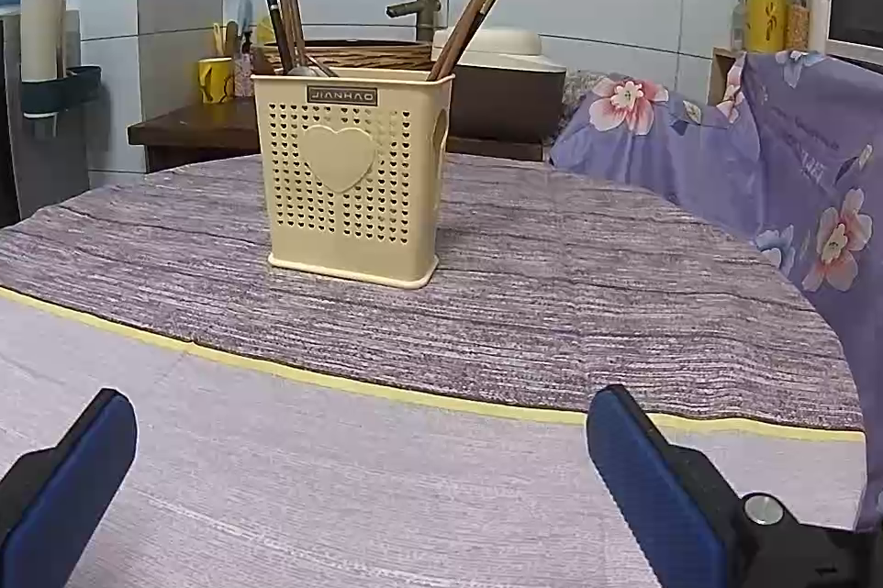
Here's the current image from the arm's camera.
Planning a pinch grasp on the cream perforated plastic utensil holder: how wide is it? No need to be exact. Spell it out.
Thirteen centimetres
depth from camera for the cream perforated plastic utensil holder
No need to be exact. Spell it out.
Thirty-nine centimetres
